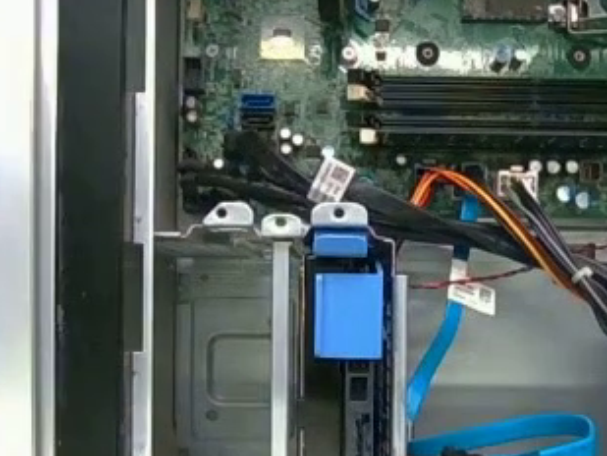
Report the point-to-point distance between the disk at (350,313) and the spot at (69,439). (Unit: cm) Use a full sentence. Answer: The distance of the disk at (350,313) from the spot at (69,439) is about 9.0 cm.
checking depth order, the spot at (193,321) or the disk at (350,313) nearer the camera? Use a full sentence. Answer: Of the spot at (193,321) and the disk at (350,313), the camera is closer to the disk at (350,313).
Is the separation between the spot at (270,48) and the camera under 50 cm? True or false? Answer: True
Of the spot at (358,126) and the spot at (350,264), which one is farther from the camera? Use a full sentence. Answer: Comparing how far the spot at (350,264) and the spot at (358,126) are from the camera, the farther is the spot at (358,126).
Give the depth of the spot at (350,413) relative to the camera. (Unit: cm) Use a full sentence. Answer: The spot at (350,413) is at a depth of 24.2 cm.
